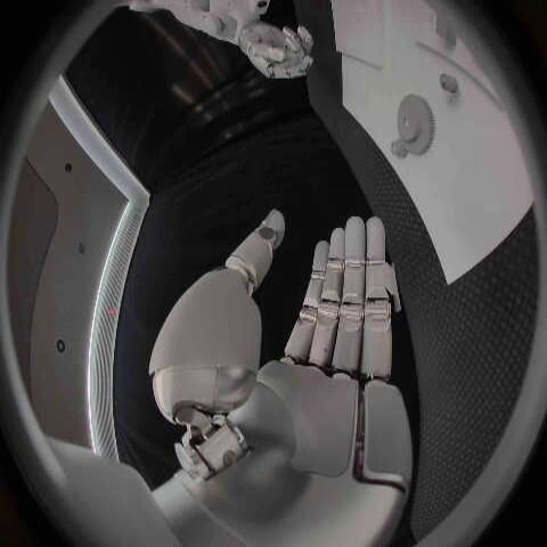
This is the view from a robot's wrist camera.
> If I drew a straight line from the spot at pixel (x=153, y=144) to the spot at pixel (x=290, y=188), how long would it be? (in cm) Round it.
about 134 centimeters
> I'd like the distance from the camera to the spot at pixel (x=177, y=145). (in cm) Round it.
about 105 centimeters
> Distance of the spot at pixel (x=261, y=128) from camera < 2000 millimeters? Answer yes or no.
yes
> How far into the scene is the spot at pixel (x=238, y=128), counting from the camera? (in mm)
about 1051 millimeters
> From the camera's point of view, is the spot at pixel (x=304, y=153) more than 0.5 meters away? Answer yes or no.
yes
